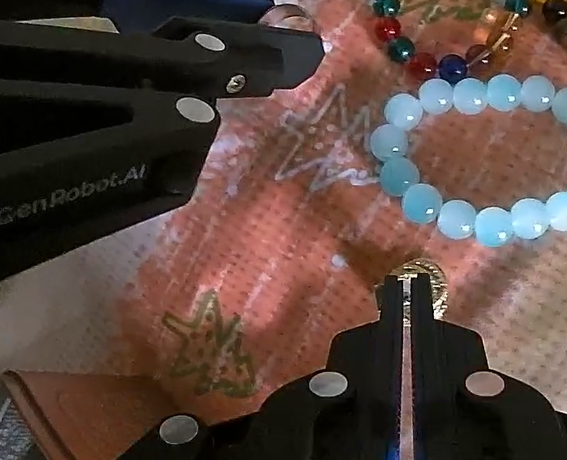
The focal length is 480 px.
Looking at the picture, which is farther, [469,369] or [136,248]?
[136,248]

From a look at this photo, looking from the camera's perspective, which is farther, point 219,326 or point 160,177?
point 219,326

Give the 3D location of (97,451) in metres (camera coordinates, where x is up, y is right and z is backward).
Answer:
(-0.058, -0.052, -0.110)

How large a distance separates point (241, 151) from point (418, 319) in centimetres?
9.3

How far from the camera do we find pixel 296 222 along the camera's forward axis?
155 millimetres

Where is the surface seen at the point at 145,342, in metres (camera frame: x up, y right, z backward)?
(-0.042, -0.053, -0.171)

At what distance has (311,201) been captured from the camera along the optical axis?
0.506ft

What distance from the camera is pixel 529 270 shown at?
0.409 feet

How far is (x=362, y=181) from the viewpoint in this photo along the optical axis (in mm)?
149

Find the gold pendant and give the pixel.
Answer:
(417, 268)

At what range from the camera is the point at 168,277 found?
6.66 inches

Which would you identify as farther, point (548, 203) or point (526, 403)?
point (548, 203)

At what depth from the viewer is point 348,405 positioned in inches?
3.10

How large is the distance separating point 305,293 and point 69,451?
0.087m

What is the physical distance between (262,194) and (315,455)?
102 millimetres

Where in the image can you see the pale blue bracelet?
[496, 161]

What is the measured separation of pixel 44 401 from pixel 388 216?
0.381ft

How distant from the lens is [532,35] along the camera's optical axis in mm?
134

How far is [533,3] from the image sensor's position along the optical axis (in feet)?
0.443
